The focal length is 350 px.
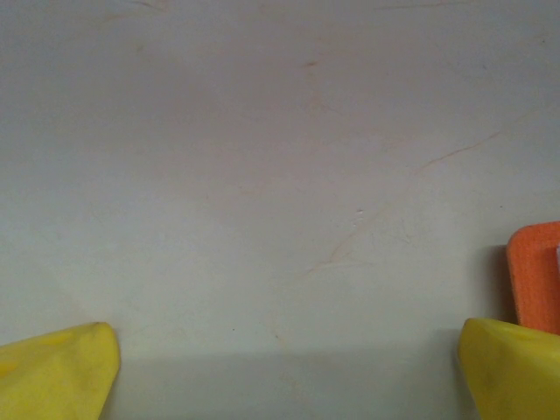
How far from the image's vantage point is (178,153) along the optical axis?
0.097 metres

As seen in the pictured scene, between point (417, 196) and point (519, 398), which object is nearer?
point (519, 398)

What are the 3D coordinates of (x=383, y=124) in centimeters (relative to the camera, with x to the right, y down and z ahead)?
(3.0, -2.5, 10.0)

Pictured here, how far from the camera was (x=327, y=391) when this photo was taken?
0.095 metres

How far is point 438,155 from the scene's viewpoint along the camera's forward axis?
0.100 metres

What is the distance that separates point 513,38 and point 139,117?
0.374ft

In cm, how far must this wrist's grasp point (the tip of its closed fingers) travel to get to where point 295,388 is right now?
1.5

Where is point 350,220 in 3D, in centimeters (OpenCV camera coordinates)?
(2.0, 0.3, 9.8)

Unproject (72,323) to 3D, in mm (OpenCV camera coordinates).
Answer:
(-57, 31, 93)

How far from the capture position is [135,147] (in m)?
0.097

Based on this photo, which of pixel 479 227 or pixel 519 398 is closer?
pixel 519 398

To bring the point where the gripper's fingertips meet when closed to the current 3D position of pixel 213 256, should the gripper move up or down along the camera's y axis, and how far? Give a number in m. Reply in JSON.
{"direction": "up", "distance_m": 0.022}

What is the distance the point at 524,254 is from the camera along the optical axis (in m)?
0.090

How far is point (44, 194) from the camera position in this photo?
9.5 centimetres

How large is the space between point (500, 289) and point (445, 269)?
17mm

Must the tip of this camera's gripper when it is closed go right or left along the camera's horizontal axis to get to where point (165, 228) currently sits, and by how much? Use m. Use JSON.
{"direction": "left", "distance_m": 0.034}

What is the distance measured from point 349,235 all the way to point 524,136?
6.1cm

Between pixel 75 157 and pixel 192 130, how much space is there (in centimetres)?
3.4

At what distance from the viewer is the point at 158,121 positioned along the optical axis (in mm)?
98

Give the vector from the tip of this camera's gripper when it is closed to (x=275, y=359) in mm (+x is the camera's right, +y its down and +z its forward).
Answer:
(-3, 7, 1)

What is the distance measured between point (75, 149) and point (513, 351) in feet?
0.392

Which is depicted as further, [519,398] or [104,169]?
[104,169]

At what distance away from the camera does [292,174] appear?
98mm

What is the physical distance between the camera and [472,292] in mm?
98

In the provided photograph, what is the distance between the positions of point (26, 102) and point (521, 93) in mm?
145
